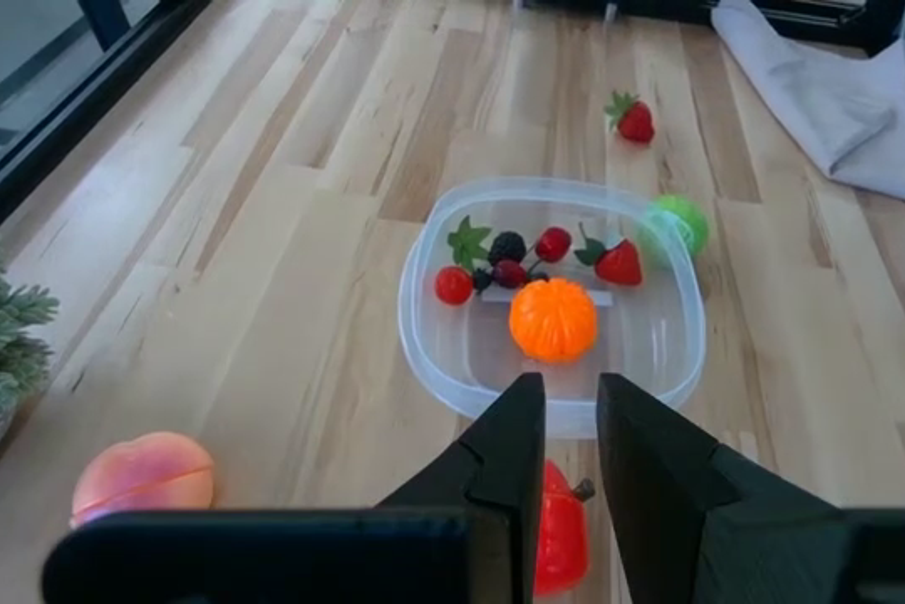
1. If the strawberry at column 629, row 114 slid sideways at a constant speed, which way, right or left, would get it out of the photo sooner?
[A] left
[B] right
B
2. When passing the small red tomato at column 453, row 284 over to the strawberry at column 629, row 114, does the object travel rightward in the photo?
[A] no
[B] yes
B
